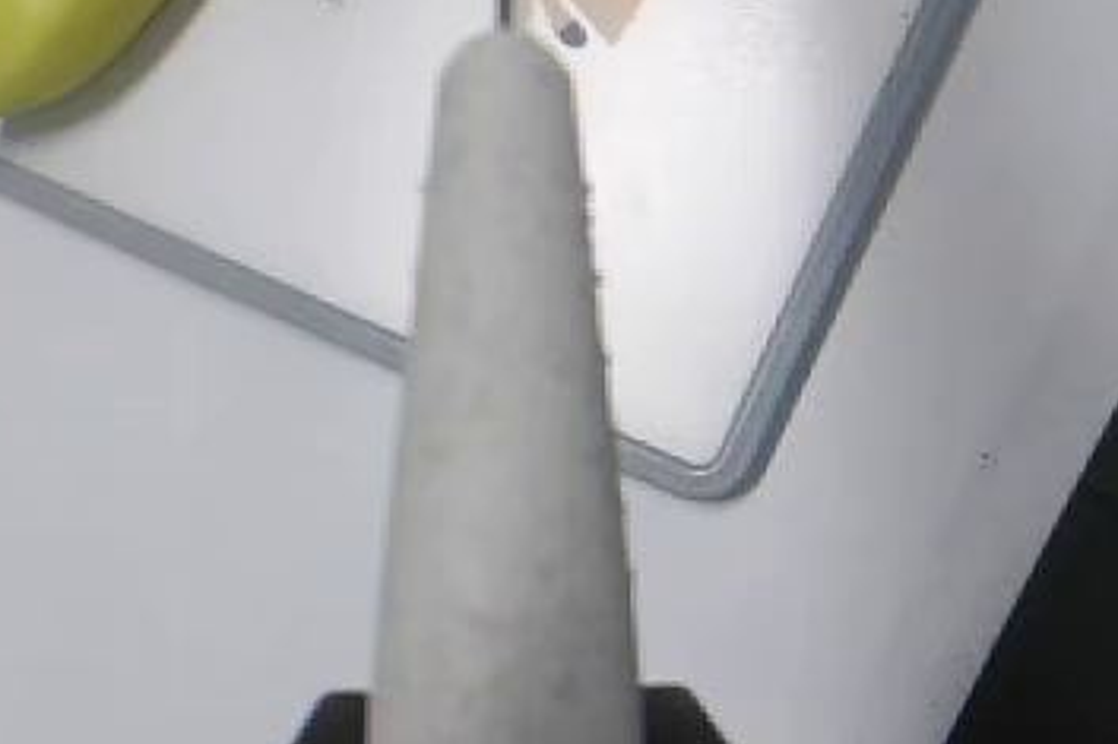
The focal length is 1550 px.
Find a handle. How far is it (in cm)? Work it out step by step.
Position in the image: (514, 422)
Edge pixels: (375, 668), (635, 668)
Size in the image = 635 - 375 = 260 px
Physical size ≈ 1.7 cm
Distance = focal length · physical size / size in the image = 1550 · 1.7 / 260 = 10.1 cm
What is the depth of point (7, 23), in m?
0.333
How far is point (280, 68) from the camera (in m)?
0.350
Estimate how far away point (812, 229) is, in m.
0.322
